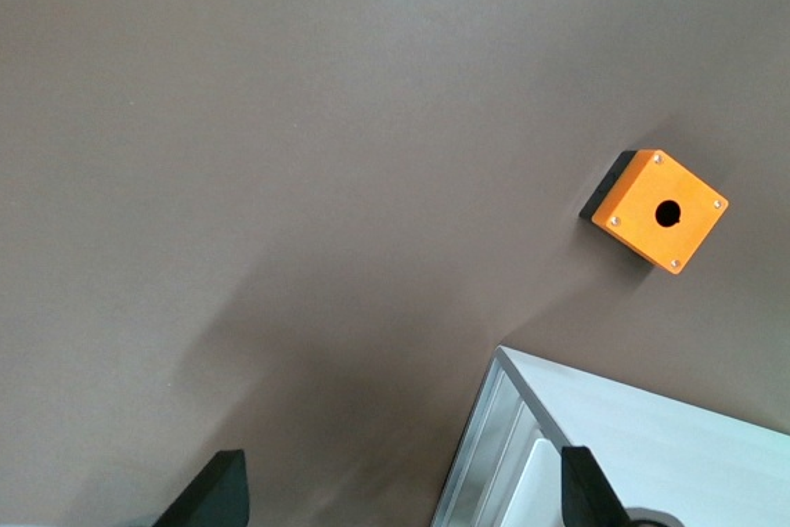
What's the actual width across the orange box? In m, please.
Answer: For the orange box, the width is 0.093 metres.
